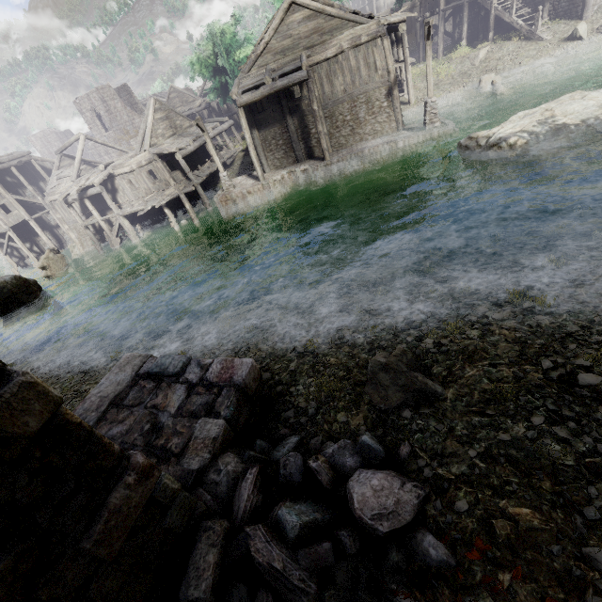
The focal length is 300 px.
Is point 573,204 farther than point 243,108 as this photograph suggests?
No

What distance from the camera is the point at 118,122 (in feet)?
123

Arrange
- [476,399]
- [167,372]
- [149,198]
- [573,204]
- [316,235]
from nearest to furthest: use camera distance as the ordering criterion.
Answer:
[476,399]
[167,372]
[573,204]
[316,235]
[149,198]

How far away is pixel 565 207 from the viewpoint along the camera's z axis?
948 centimetres

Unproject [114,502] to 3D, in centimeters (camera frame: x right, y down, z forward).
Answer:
(-160, 173, 258)

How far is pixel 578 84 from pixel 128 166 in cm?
3112

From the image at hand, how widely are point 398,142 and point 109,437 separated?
66.4 feet

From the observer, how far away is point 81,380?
994 centimetres

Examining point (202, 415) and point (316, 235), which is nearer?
point (202, 415)

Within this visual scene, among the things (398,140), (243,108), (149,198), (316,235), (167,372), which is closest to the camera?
(167,372)

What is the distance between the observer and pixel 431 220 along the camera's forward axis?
11.8 meters

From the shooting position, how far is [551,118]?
11.7 metres

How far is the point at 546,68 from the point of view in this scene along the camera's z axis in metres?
19.5

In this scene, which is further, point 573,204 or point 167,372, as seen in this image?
point 573,204

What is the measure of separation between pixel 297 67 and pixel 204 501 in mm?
22793

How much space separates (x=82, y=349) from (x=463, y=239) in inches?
604

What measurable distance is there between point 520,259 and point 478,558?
7.29 m

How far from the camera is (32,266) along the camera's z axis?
34.3 meters

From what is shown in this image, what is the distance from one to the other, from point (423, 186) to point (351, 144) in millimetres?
9019

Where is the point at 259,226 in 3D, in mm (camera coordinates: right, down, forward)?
(-2570, -4592, 18484)

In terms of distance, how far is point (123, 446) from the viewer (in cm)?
483

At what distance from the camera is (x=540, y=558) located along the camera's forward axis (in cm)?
285

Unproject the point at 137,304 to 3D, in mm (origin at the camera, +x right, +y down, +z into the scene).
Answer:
(-8340, 168, 15383)
